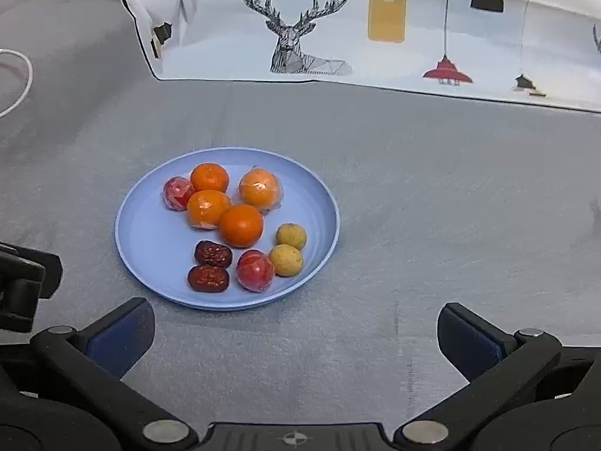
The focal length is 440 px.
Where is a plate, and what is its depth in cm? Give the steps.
Position in the image: (148, 241)
Edge pixels: (114, 229), (339, 229)
Apparent size = 339 - 114 = 225 px
Real size: about 20.0 cm
Depth = focal length * real size / apparent size = 440 * 20.0 / 225 = 39.1 cm
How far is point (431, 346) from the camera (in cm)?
31.3
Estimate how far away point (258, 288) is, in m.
0.341
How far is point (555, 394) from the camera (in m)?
0.076
